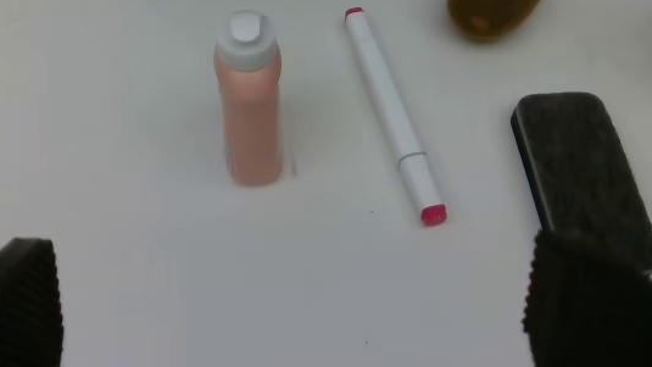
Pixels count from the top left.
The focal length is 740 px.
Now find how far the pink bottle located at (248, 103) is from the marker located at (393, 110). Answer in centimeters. roughly 11.5 cm
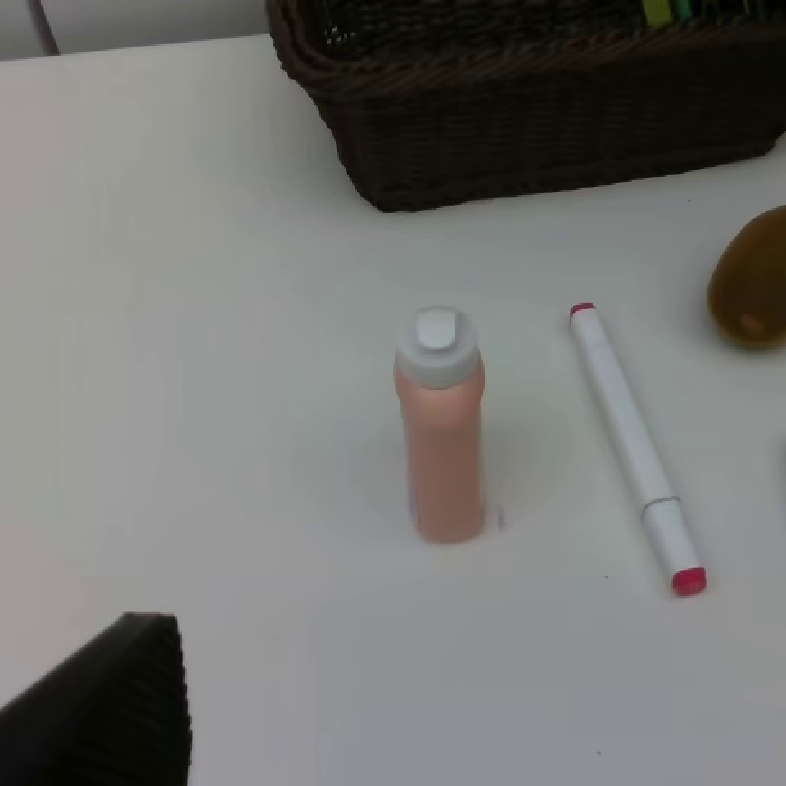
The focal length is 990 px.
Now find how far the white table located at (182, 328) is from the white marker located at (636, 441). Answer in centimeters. roughly 23.5 cm
